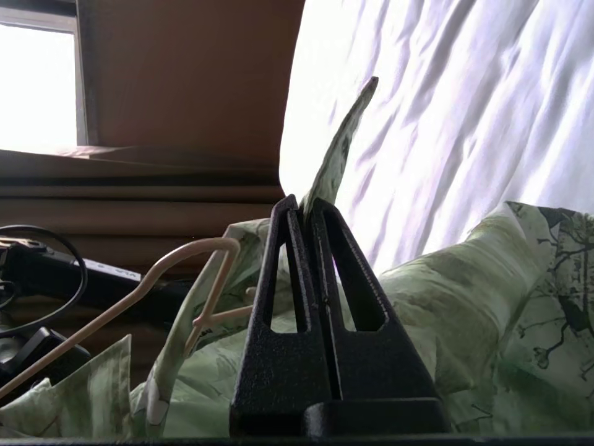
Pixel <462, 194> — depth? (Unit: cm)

Roughly 33.6 cm from the viewpoint.

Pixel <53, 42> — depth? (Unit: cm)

Roughly 132.5 cm from the viewpoint.

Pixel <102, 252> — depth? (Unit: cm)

Roughly 135.6 cm from the viewpoint.

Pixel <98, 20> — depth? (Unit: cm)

Roughly 119.4 cm from the viewpoint.

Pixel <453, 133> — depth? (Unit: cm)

Roughly 34.7 cm from the viewpoint.

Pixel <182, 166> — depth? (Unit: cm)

Roughly 142.5 cm from the viewpoint.

